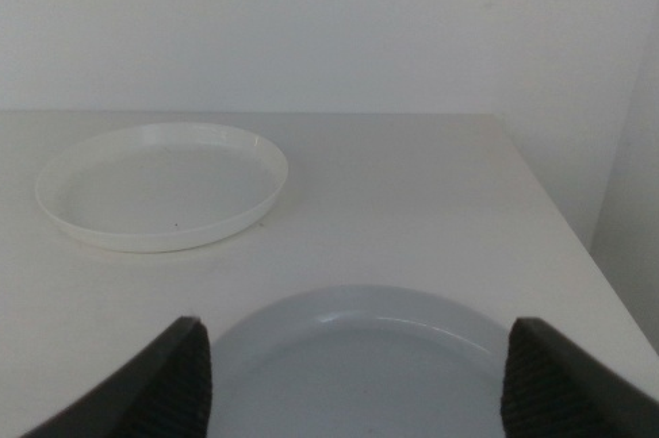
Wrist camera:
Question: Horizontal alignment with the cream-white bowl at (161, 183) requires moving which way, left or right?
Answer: Looks like left.

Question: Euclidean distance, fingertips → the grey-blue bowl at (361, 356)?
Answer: approx 22.4 cm

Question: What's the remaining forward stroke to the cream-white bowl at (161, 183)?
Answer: About 36.7 cm.

